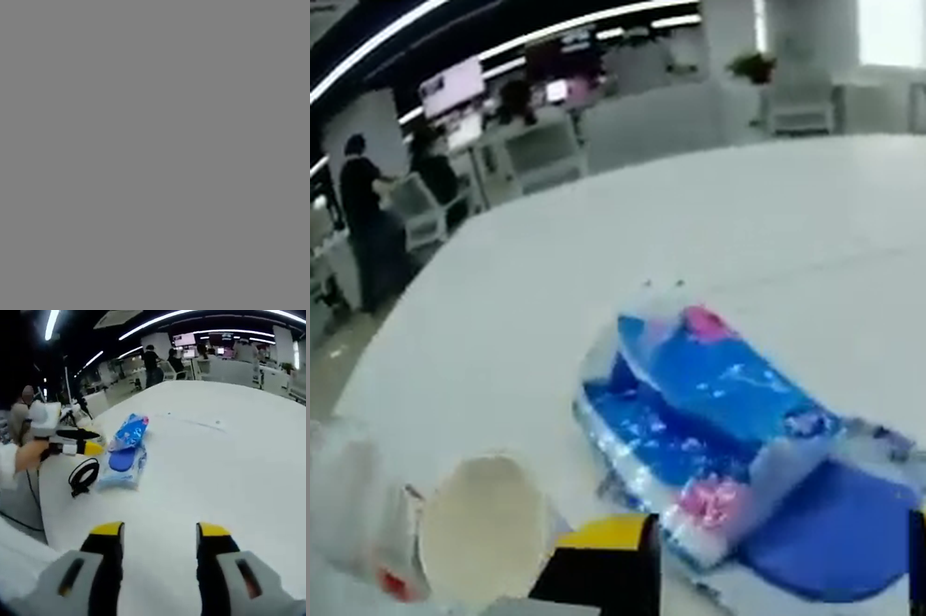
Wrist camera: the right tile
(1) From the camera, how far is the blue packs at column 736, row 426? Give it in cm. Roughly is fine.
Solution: 17
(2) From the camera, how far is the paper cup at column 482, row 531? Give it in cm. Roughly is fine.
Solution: 14
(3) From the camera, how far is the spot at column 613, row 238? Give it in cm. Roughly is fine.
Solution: 54
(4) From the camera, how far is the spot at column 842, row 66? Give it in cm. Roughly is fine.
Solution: 323
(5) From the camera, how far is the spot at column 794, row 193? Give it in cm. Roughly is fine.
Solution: 52
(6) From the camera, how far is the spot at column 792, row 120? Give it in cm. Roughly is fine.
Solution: 254
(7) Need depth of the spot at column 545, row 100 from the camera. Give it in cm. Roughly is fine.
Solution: 294
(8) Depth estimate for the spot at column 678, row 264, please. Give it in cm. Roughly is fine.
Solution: 42
